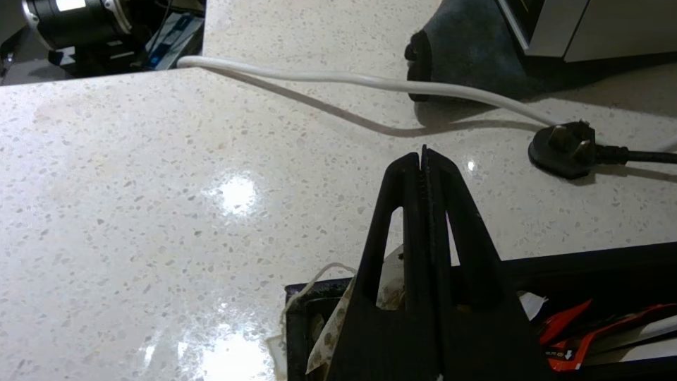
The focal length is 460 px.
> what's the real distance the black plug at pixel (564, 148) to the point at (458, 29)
approx 106 millimeters
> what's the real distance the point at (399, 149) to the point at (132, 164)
approx 172 millimeters
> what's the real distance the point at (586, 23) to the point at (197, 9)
approx 1243 millimeters
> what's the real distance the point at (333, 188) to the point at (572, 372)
approx 170 millimeters
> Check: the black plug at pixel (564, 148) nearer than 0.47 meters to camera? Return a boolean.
true
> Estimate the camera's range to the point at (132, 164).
Somewhere near 306 millimeters.
